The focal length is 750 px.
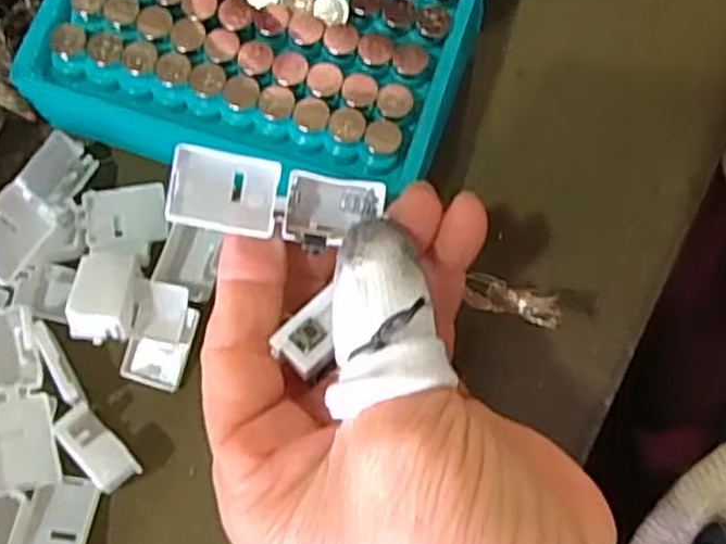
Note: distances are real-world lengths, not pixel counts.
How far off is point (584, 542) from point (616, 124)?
0.164 metres

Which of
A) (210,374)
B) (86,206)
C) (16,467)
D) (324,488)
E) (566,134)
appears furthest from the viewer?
(566,134)

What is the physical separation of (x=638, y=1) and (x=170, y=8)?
17.7cm

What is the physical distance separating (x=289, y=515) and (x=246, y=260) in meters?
0.065

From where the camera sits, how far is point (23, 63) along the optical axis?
239 mm

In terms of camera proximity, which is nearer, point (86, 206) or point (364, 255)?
point (364, 255)

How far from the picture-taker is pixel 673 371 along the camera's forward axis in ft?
1.024

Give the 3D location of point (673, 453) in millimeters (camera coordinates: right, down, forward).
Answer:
(118, 69, 286)

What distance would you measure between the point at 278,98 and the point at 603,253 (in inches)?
4.87

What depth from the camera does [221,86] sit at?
0.233 meters

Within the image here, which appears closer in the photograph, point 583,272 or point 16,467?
point 16,467

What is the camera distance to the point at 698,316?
31.8cm

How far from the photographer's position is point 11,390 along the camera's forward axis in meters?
0.228

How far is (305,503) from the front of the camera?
0.552 feet

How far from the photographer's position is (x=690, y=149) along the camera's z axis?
0.272 meters

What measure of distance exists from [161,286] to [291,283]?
2.01 inches

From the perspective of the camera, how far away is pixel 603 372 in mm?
250

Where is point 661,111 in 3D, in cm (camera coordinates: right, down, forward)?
(10.9, -5.9, 27.7)

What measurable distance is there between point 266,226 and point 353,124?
56mm

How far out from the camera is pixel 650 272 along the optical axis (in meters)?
0.260

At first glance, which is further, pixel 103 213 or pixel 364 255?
pixel 103 213

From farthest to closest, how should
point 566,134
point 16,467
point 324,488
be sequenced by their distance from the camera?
point 566,134 → point 16,467 → point 324,488

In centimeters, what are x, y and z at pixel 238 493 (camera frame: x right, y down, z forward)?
(-2.9, 5.2, 17.5)
